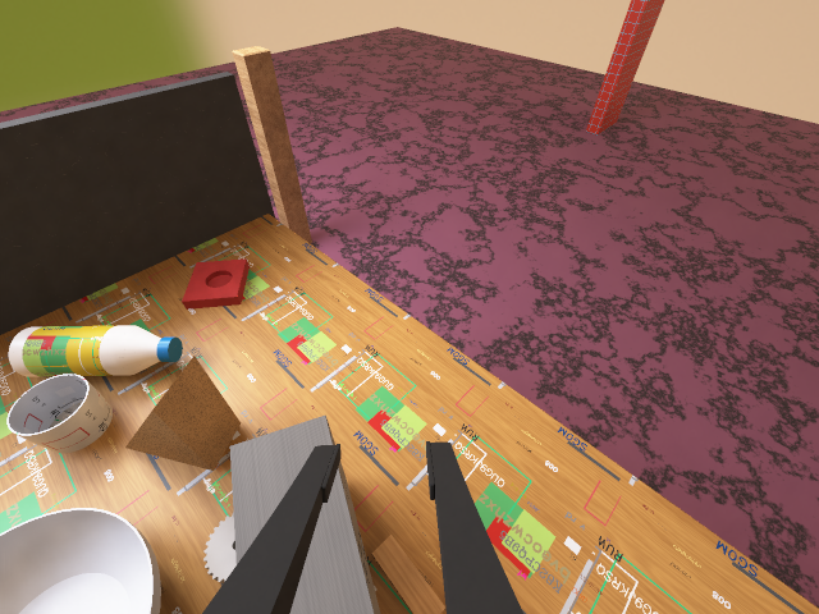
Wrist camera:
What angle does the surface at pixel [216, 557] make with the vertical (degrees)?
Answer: ~90 degrees
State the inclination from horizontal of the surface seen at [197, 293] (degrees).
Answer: ~2 degrees
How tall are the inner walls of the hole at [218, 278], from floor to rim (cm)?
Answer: ~0.9cm
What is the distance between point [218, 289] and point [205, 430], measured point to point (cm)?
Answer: ~24.5cm
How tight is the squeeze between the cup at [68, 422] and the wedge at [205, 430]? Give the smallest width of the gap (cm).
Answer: ~3.4cm
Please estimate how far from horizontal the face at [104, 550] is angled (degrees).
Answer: ~36 degrees
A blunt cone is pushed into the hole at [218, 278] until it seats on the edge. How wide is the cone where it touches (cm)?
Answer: ~3.8cm
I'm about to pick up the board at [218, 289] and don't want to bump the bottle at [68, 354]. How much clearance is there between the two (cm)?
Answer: ~6.7cm
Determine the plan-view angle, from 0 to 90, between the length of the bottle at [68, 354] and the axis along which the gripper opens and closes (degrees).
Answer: ~0 degrees
